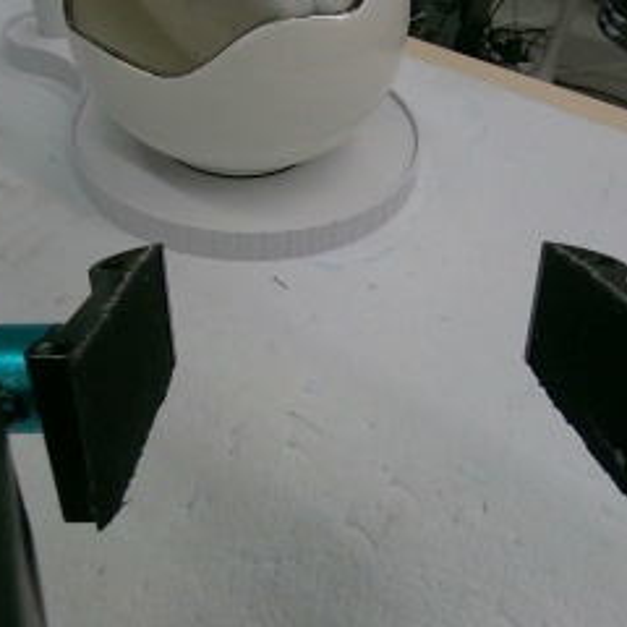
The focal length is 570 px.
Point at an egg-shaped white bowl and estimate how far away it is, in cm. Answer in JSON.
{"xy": [257, 111], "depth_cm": 19.4}
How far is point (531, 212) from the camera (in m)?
0.268
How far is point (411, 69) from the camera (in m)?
0.355
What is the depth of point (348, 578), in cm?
15.4
